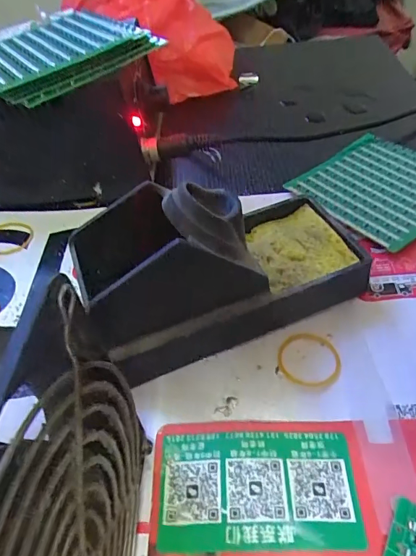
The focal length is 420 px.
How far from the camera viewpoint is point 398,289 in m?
0.244

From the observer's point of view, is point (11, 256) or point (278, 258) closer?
point (278, 258)

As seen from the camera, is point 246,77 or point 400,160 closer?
point 400,160

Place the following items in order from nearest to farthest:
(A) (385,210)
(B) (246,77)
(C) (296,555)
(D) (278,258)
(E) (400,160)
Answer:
(C) (296,555) → (D) (278,258) → (A) (385,210) → (E) (400,160) → (B) (246,77)

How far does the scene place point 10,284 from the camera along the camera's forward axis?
0.888 feet

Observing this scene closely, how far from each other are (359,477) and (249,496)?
48mm

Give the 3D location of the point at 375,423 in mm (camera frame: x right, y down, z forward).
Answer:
(76, 66, 190)

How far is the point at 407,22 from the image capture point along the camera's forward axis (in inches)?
48.82

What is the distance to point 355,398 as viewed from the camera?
0.656 ft

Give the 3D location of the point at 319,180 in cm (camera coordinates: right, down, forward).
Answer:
(8.3, -7.2, 30.8)

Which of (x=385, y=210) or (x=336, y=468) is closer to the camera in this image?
(x=336, y=468)

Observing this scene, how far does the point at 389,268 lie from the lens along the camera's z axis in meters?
0.253

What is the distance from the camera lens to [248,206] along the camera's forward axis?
1.035ft

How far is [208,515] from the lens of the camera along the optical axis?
0.170 m

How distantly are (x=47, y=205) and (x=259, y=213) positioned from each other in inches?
6.47

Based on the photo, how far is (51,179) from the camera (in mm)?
303

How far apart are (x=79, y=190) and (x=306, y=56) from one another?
0.409m

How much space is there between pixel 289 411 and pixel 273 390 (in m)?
0.013

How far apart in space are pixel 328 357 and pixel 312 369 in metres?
0.011

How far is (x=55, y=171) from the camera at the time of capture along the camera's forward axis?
298mm

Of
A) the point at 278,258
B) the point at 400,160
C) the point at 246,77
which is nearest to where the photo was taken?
the point at 278,258

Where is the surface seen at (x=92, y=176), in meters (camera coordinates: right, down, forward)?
(-0.083, -0.073, 0.300)

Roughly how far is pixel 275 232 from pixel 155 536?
0.555 ft
